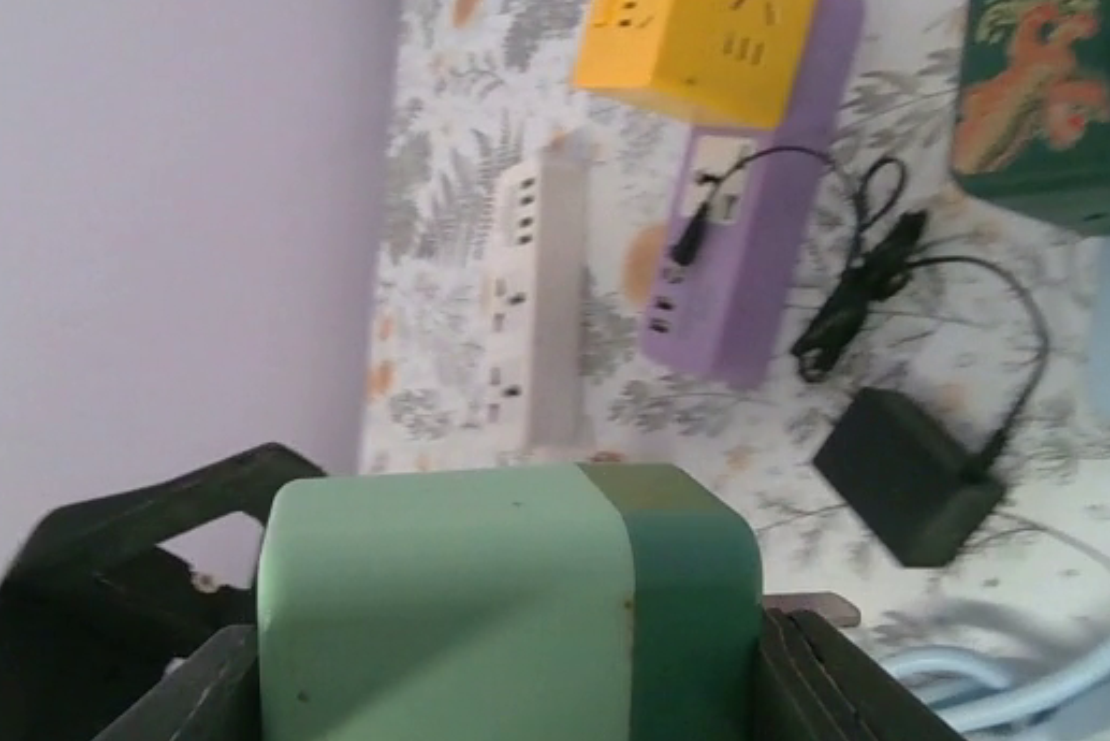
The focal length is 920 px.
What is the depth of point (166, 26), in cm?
73.7
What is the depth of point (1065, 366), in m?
0.270
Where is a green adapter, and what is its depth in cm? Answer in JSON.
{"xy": [509, 611], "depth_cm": 8.1}
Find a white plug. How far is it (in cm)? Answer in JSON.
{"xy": [535, 256], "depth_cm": 48.2}
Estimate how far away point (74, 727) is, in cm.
20.4
